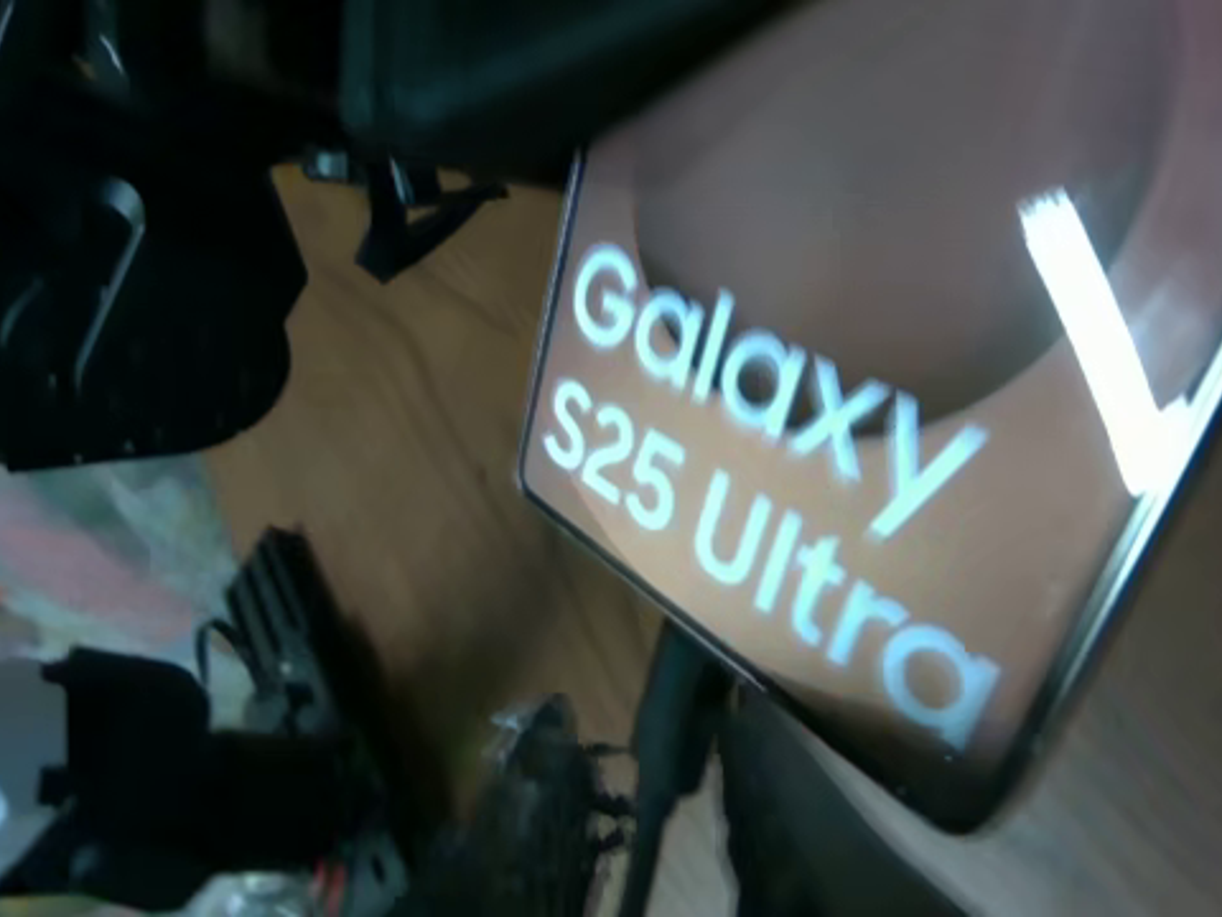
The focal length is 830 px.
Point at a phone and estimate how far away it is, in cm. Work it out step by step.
Location: (930, 240)
Edge pixels: (623, 126), (1207, 427)
Apparent span = √((1207 - 623)² + (427 - 126)²) = 657 px
Real span ≈ 6.2 cm
Depth = focal length × real span / apparent span = 830 × 6.2 / 657 = 7.8 cm
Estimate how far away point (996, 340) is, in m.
0.070
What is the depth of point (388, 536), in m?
0.504
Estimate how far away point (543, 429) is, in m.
0.113
